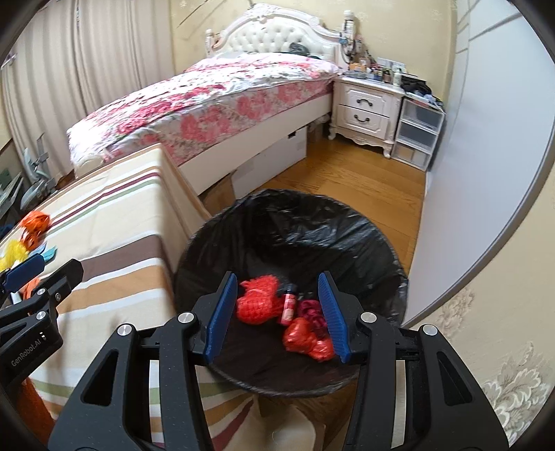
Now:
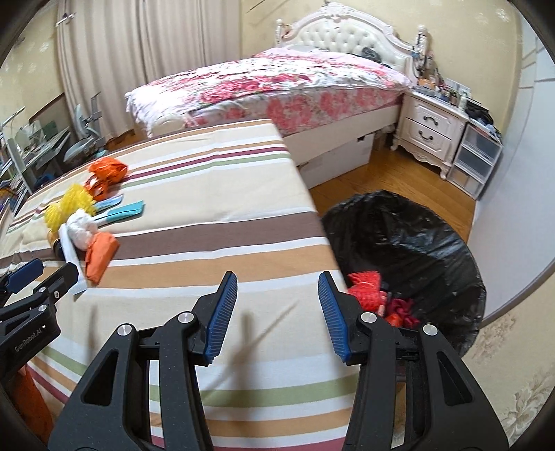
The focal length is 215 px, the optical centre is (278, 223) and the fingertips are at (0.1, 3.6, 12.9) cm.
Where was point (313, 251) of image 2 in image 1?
[144, 273]
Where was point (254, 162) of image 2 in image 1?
[128, 194]
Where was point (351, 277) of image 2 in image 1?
[243, 285]
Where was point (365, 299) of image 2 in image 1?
[252, 308]
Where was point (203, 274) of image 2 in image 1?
[81, 302]
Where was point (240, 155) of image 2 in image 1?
[120, 189]
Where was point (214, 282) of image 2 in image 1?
[84, 306]
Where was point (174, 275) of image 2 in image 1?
[67, 304]
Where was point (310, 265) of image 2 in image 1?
[139, 286]
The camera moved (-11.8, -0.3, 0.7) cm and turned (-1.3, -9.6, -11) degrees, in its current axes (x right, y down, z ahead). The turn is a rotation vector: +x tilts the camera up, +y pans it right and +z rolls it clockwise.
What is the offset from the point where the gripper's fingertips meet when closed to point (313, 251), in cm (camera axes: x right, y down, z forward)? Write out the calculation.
Same point in image 1: (144, 273)
Lens distortion: too large to triangulate
Estimated depth ≈ 16.2 cm
Right of the camera = (x - centre x) · depth / focal length = (313 - 278) · 16.2 / 215 = 2.6 cm
Down from the camera = (y - centre y) · depth / focal length = (251 - 223) · 16.2 / 215 = 2.1 cm
Offset = (right, down, depth) - fingertips = (2.6, 2.1, 16.2) - (0.1, 3.6, 12.9) = (2.5, -1.5, 3.3) cm
Between the fingers? no
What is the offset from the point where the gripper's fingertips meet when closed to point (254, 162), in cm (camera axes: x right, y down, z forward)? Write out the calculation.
Same point in image 1: (128, 194)
Lens distortion: too large to triangulate
Estimated depth ≈ 25.1 cm
Right of the camera ≈ -2.8 cm
Down from the camera ≈ -7.4 cm
Offset = (right, down, depth) - fingertips = (-2.8, -7.4, 25.1) - (0.1, 3.6, 12.9) = (-2.9, -11.0, 12.2) cm
Between the fingers? no
